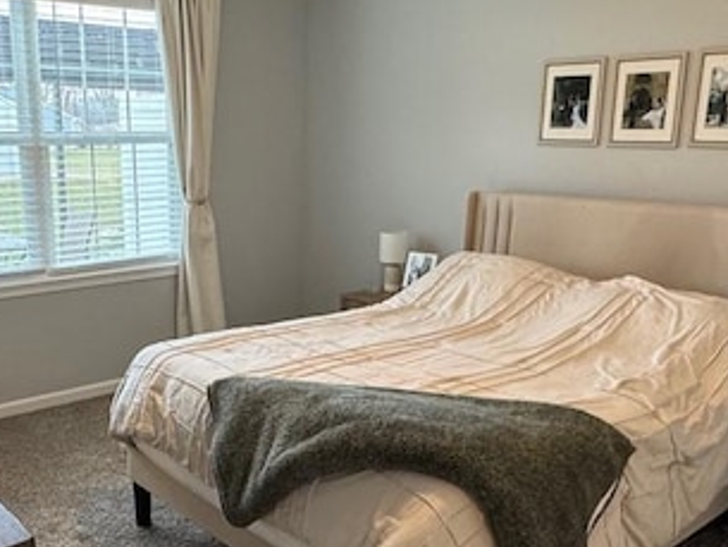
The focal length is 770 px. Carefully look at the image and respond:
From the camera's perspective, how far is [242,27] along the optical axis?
4.59 meters

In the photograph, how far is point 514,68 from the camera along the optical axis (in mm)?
3980

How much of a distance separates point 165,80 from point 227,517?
2814 millimetres

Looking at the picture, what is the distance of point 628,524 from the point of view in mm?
2192

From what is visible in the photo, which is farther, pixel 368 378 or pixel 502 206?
pixel 502 206

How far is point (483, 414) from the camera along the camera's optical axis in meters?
2.09

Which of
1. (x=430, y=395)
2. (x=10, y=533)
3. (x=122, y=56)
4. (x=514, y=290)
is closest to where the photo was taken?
(x=10, y=533)

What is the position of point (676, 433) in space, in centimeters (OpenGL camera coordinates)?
(93, -49, -242)

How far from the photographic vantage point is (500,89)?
13.3ft

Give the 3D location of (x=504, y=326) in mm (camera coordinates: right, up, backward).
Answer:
(573, -226, -3299)

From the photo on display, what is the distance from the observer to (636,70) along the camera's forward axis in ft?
11.7

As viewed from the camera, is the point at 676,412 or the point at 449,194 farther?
the point at 449,194

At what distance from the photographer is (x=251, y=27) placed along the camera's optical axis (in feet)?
15.2

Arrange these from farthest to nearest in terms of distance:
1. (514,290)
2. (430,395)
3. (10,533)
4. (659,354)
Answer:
(514,290) → (659,354) → (430,395) → (10,533)

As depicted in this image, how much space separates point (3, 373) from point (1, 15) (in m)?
1.79

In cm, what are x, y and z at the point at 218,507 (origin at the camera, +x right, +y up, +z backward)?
(-47, -75, -239)

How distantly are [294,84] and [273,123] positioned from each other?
295 millimetres

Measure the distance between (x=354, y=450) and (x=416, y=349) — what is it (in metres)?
1.12

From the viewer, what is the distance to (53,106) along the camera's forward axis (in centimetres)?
387

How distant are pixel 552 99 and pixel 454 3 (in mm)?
792

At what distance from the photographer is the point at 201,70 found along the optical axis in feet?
14.1

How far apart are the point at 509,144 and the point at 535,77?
34cm

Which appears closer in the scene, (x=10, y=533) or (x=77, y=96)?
(x=10, y=533)
